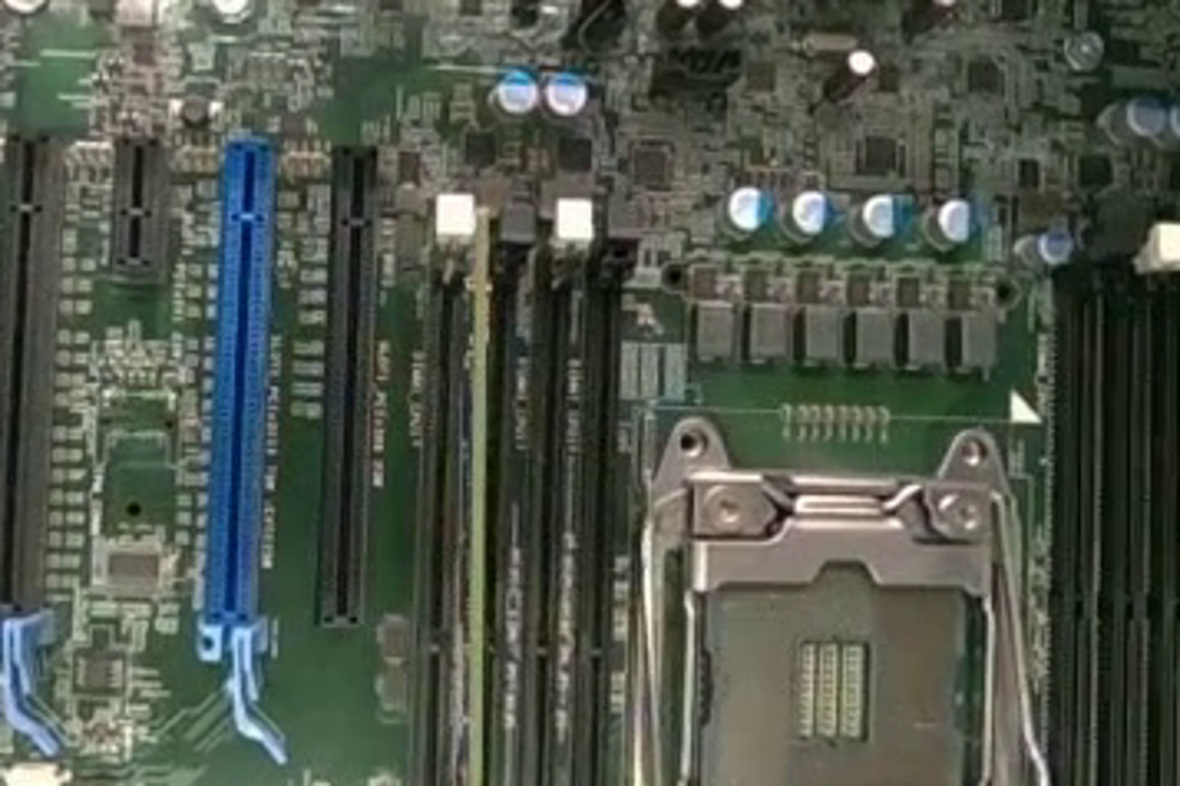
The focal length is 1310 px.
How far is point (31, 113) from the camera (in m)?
0.253
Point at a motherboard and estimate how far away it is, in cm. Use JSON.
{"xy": [259, 417], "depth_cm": 24.9}
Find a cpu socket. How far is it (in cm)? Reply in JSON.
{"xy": [831, 711], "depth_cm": 25.2}
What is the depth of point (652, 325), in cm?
25.7
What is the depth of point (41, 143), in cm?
24.7
